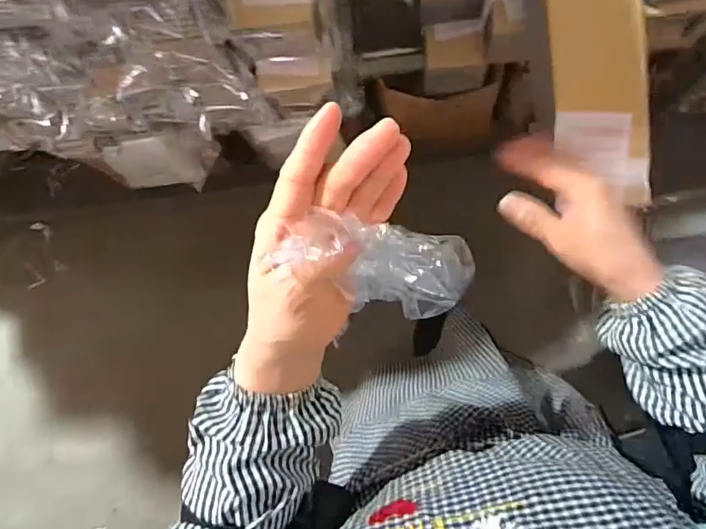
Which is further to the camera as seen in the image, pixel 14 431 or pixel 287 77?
pixel 14 431

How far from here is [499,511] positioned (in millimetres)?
327

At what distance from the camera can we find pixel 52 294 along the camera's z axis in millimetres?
1678

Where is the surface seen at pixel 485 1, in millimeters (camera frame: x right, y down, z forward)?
(185, -366, 704)

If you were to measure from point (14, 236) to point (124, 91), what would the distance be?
51.25 inches

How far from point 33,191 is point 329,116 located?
1.674m

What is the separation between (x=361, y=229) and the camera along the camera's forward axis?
0.308 m

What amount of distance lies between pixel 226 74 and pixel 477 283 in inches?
40.50

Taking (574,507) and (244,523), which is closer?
(574,507)

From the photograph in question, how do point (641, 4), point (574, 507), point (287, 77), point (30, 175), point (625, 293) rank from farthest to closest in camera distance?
1. point (30, 175)
2. point (287, 77)
3. point (641, 4)
4. point (625, 293)
5. point (574, 507)

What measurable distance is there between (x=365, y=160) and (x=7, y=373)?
1834 mm

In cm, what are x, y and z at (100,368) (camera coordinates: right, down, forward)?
(-81.3, 33.6, 168.1)

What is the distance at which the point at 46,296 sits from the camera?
1678mm

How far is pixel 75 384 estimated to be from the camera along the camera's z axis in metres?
1.677

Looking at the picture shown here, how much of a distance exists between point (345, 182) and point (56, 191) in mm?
1658

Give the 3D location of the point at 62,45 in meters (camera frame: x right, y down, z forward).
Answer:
(-0.323, -0.244, 0.580)

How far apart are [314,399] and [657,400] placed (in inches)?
11.04

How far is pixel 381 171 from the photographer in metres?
0.287

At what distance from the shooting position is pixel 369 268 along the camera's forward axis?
0.337 metres

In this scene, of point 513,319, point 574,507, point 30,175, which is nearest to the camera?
point 574,507

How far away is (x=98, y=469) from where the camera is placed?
167.3 centimetres

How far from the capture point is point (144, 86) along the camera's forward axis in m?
0.608
